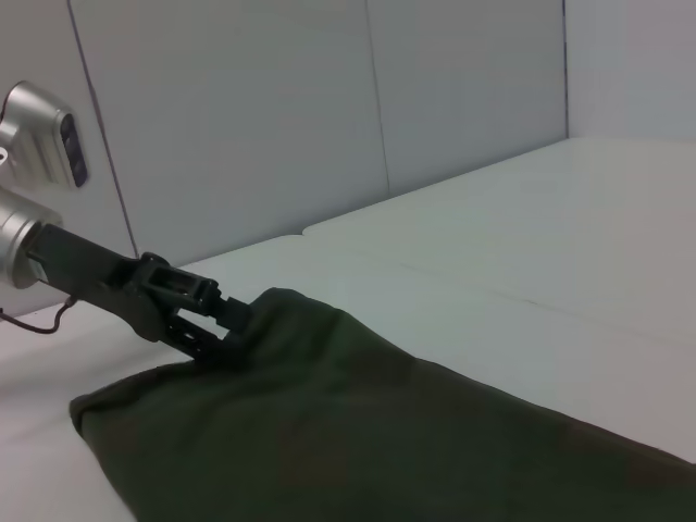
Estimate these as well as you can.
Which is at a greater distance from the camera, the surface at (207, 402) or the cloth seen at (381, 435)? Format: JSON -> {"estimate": "surface at (207, 402)"}
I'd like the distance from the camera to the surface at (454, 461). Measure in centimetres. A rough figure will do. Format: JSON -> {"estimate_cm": 37}
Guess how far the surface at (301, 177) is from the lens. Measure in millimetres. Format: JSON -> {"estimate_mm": 912}
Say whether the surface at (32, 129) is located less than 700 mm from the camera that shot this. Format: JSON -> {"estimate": true}
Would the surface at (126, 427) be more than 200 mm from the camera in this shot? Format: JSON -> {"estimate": true}
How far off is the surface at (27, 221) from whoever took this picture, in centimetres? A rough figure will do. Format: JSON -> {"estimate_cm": 51}
